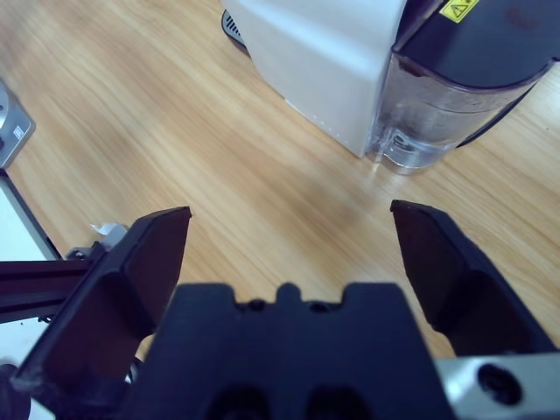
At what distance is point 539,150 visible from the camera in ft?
0.88

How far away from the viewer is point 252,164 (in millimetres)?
334

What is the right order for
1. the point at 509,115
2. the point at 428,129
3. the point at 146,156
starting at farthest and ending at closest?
1. the point at 146,156
2. the point at 509,115
3. the point at 428,129

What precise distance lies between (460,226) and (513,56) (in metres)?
0.19

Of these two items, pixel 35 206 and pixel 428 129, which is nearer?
pixel 428 129

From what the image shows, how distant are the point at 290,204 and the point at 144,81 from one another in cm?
29.4

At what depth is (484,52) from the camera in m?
0.13

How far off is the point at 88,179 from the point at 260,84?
0.953ft

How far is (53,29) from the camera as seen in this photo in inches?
17.50

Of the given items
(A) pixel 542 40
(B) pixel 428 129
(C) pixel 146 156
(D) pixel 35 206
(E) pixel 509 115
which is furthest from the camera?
(D) pixel 35 206

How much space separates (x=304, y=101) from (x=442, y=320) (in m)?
0.26

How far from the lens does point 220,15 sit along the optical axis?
0.37 metres

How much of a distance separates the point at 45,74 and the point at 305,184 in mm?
504

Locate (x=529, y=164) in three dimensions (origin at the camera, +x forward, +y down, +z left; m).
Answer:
(0.269, -0.061, -0.256)

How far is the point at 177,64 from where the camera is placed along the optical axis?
1.233ft

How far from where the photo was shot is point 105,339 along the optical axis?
73 mm

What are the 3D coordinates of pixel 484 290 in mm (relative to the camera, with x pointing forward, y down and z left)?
(74, 20, -57)

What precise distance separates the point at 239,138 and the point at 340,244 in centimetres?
18.9

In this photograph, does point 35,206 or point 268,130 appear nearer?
point 268,130

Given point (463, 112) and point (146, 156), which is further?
point (146, 156)

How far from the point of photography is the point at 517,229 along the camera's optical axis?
0.869 ft

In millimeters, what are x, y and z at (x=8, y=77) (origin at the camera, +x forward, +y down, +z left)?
(458, -273, 525)

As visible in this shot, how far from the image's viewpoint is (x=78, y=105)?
0.41 m
